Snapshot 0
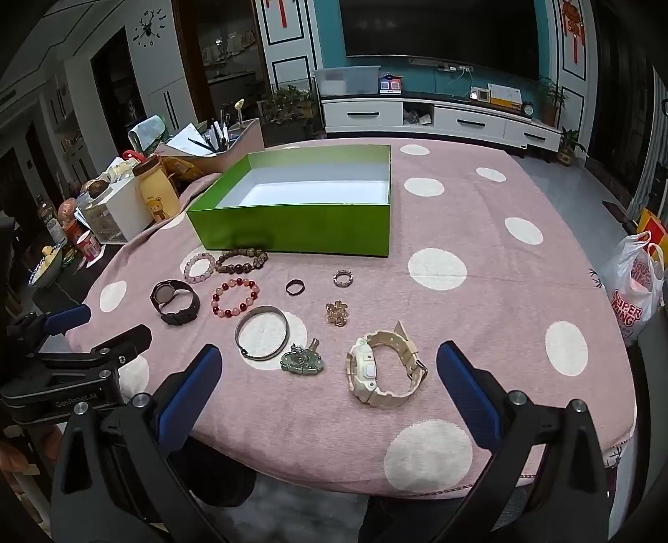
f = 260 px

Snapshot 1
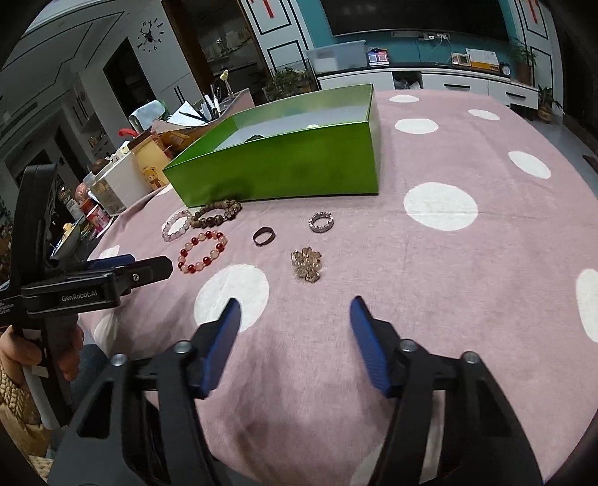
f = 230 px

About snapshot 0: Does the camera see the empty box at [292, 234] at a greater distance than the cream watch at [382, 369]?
yes

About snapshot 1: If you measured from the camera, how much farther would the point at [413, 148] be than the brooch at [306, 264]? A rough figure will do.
88 mm

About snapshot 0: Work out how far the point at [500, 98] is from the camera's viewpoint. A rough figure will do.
1444 mm

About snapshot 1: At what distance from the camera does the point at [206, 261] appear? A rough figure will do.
216 mm

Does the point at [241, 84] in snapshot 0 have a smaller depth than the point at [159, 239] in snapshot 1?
no

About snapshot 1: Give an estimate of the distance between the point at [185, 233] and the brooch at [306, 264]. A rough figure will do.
188 mm

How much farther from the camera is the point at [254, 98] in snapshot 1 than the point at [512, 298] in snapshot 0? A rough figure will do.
3049 mm

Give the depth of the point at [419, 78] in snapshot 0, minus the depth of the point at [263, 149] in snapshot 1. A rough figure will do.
1379 mm

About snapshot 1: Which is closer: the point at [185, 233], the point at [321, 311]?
the point at [321, 311]

